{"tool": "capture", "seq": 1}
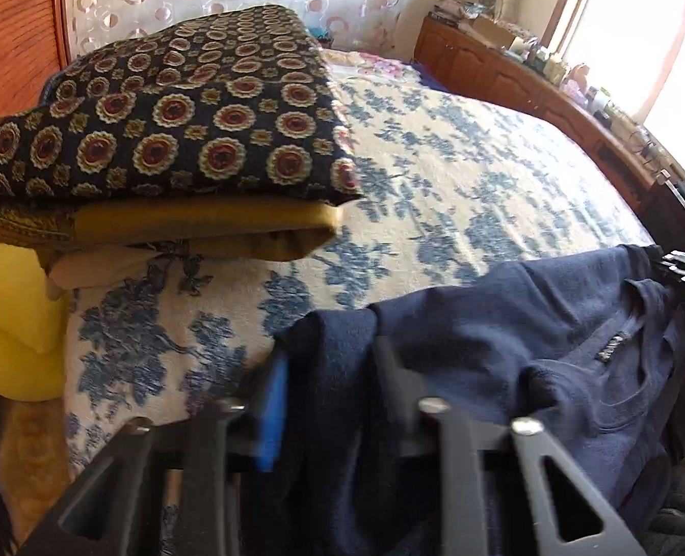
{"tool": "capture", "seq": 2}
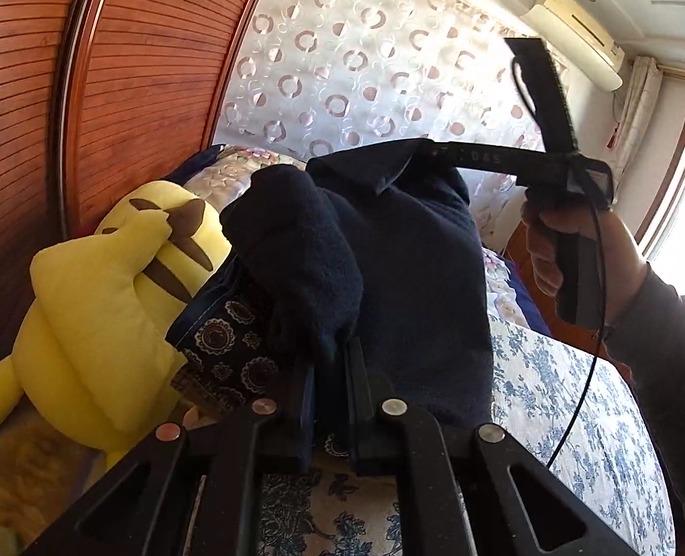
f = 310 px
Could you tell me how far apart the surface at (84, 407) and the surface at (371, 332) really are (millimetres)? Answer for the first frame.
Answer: 127 mm
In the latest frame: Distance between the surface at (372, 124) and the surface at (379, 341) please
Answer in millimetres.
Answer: 1914 mm
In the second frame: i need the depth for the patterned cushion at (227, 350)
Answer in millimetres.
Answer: 126 mm
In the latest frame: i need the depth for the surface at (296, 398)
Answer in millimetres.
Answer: 84 mm
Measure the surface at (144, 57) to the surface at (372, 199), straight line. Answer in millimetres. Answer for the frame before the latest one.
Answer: 172 mm
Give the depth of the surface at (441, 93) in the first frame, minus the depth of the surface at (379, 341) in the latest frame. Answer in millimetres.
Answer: 205 mm
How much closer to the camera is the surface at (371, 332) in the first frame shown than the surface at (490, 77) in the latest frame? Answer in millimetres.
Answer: 1413 mm
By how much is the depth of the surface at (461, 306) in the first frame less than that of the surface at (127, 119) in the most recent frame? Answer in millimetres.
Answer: 347 mm
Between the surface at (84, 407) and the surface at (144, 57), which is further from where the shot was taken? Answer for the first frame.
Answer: the surface at (144, 57)
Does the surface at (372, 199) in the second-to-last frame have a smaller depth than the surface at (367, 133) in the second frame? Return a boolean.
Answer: true
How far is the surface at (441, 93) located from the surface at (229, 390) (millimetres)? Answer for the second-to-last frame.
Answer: 409 mm
